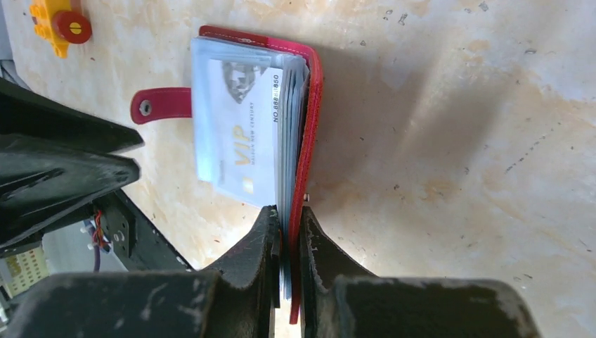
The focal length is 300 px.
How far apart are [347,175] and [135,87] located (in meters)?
0.212

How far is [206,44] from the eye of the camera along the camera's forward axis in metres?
0.173

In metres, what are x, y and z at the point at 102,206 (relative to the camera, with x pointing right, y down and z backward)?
(-0.245, 0.045, -0.378)

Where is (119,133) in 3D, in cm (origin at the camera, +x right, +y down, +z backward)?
(-11.2, -2.4, -19.0)

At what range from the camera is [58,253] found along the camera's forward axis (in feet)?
2.085

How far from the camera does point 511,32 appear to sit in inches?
4.07

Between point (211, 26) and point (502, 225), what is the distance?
18.8cm

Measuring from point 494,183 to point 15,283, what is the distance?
1.003m

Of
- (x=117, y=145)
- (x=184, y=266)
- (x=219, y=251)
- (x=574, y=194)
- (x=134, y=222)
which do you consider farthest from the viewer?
(x=134, y=222)

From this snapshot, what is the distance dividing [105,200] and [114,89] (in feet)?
0.491

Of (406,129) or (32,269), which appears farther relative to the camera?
(32,269)

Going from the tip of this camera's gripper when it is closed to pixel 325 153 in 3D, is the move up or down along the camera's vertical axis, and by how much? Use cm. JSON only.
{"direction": "up", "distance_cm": 3.0}

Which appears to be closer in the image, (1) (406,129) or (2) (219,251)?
(1) (406,129)

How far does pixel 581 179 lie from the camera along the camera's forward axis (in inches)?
4.07

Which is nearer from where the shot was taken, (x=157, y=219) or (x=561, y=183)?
(x=561, y=183)

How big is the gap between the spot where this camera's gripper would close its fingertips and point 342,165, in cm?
3.8

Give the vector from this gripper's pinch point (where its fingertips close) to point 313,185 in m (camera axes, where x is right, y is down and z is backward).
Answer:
(0.013, -0.012, -0.028)

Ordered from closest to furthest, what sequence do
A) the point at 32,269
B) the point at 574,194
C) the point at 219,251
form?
the point at 574,194 < the point at 219,251 < the point at 32,269

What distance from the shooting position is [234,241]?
24.2 cm

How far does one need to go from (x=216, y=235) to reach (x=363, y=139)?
163mm

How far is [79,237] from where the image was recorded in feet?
1.662

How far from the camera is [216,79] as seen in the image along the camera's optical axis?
17.5cm

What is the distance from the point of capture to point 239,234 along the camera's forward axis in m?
0.235

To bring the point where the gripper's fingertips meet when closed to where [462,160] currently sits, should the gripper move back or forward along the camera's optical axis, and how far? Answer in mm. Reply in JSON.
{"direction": "back", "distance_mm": 24}

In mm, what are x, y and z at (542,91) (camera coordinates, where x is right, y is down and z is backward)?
(84, -27, -103)

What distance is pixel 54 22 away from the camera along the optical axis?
0.267 metres

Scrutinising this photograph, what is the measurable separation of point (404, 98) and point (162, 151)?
217 millimetres
